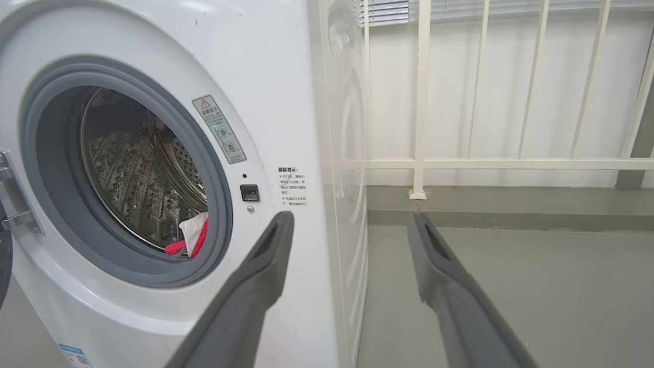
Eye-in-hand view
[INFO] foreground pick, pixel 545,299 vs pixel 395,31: Pixel 545,299
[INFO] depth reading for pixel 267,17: 27.2cm
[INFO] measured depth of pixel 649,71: 87.1cm
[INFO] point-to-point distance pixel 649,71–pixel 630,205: 49.7cm
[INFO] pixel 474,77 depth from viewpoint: 116.3cm
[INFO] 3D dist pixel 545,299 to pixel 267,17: 93.7cm
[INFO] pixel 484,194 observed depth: 125.3cm
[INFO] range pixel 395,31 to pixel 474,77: 37.7cm
